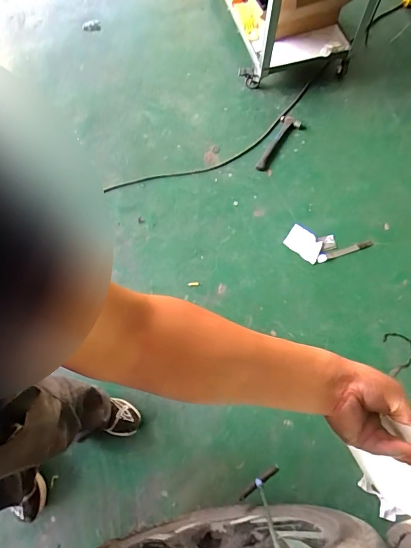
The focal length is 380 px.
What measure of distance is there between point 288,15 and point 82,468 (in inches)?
81.44

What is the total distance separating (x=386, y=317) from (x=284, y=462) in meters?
0.648

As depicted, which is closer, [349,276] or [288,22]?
[349,276]

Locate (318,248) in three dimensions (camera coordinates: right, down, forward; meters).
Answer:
(0.461, -0.103, 1.536)

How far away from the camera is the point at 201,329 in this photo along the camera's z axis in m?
0.386

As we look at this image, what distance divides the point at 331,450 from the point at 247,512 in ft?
1.121

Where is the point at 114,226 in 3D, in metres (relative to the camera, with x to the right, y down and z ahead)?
(-0.389, -0.203, 1.610)

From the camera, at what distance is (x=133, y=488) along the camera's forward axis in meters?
1.243

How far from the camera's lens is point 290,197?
5.296 ft

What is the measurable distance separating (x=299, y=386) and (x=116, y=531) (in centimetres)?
111.3

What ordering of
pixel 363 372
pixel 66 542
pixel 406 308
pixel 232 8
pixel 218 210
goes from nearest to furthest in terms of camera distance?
pixel 363 372 < pixel 66 542 < pixel 406 308 < pixel 218 210 < pixel 232 8

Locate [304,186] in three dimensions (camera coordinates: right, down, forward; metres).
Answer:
(0.433, -0.383, 1.652)

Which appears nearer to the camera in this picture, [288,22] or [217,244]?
[217,244]

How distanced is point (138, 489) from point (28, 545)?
1.207 feet

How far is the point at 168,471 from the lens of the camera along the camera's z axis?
4.135 ft

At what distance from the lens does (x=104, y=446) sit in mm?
1290

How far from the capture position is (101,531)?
119.0cm

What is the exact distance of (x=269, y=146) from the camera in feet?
5.729

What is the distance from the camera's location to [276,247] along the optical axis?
1.533 metres

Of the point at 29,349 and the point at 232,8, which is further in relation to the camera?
the point at 232,8

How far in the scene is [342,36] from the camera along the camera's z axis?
1.811m

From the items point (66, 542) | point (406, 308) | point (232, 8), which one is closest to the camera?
point (66, 542)

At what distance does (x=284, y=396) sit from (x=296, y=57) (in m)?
2.091
